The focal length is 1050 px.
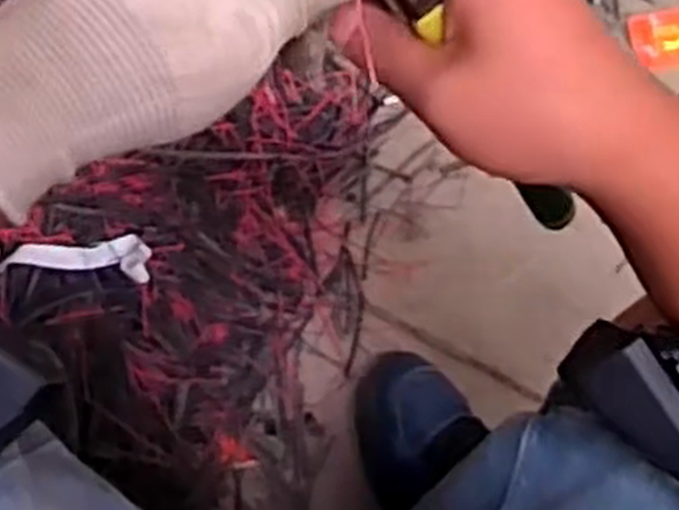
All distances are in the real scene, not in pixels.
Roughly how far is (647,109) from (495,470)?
237 millimetres

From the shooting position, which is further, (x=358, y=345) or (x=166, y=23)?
(x=358, y=345)

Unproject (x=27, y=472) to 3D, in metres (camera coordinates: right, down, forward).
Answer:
(-0.133, 0.093, 0.447)

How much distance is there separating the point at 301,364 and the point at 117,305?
161 millimetres

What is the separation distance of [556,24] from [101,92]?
151mm

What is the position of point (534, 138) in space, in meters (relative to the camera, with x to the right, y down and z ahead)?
(0.066, -0.039, 0.357)

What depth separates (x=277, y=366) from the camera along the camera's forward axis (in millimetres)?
867

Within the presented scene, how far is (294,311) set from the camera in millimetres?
870

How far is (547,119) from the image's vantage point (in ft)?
1.163

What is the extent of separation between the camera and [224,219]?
84.6cm

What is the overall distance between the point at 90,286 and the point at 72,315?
0.092 ft

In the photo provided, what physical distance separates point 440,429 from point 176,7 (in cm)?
56.8

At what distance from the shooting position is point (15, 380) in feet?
1.011

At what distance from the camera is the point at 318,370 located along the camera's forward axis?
0.876m

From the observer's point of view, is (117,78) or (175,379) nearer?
(117,78)

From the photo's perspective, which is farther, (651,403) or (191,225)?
(191,225)

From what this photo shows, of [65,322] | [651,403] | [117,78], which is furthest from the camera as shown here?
[65,322]

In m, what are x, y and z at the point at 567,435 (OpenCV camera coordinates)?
(0.108, 0.085, 0.499)

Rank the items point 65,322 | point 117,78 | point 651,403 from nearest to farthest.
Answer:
point 117,78 → point 651,403 → point 65,322

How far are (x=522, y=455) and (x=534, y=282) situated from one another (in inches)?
16.22

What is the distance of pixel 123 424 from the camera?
820mm

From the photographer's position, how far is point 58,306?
2.676 ft

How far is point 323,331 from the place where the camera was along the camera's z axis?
877 mm
